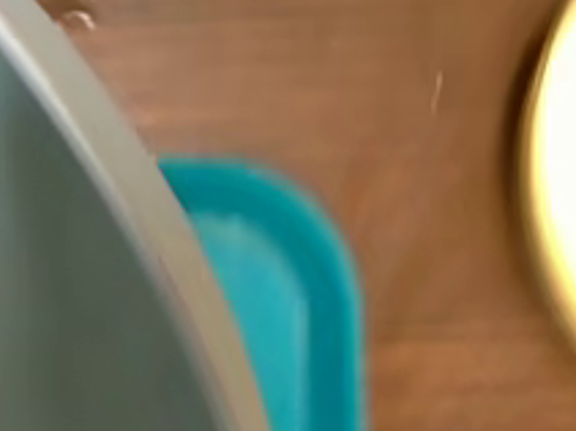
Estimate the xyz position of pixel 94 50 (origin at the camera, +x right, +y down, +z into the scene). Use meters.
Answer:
(-0.062, -0.053, 0.287)

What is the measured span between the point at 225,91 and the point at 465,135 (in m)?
0.091

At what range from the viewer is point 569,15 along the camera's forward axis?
1.107 feet

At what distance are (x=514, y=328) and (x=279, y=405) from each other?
0.311 ft

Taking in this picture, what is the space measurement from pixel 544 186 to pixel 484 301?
4.8 centimetres

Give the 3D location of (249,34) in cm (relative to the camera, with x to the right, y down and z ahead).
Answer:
(-1.3, -6.1, 30.6)

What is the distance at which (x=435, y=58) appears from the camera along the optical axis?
12.91 inches

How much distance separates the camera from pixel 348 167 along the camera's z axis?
1.016 feet

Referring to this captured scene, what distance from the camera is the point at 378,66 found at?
1.049 feet

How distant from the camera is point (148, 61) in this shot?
0.292 m

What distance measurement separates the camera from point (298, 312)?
0.293 m

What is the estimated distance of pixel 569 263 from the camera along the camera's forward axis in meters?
0.328

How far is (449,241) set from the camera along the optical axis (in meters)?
0.319

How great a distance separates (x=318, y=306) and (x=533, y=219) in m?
0.093

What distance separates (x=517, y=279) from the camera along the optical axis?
326 mm

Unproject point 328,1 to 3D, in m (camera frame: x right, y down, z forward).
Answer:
(0.014, -0.075, 0.317)
